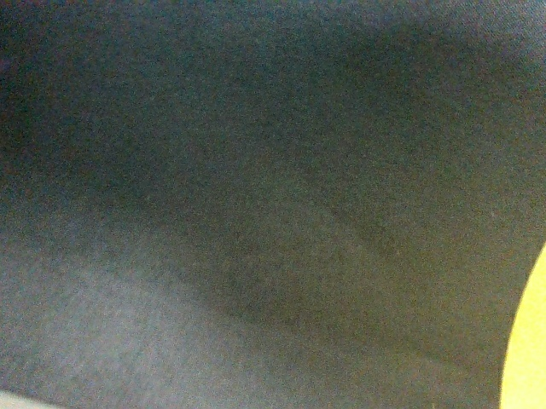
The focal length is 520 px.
Input: How much distance lies between point [407, 192] and point [24, 299], point to point, in inches? Reply in plain English.
Output: distance from point [407, 192] to point [24, 299] is roughly 4.5 inches
Input: Tell me how far into the scene point [407, 192] sits, measured from the camera. [inches] Reply in plain English.
Output: Measured from the camera, point [407, 192] is 5.8 inches away.
Input: Measure how far point [268, 55] and point [97, 313] are from each other. [inches] Reply in plain English.
Output: The distance of point [268, 55] from point [97, 313] is about 3.5 inches.
Input: How far from point [498, 26] is point [30, 383], in inches? Reply in plain English.
Output: Between point [30, 383] and point [498, 26], the distance is 6.5 inches.
Input: Find the depth of point [30, 383]. [inches] Reply in plain English.
Output: Looking through the camera, point [30, 383] is about 5.9 inches away.
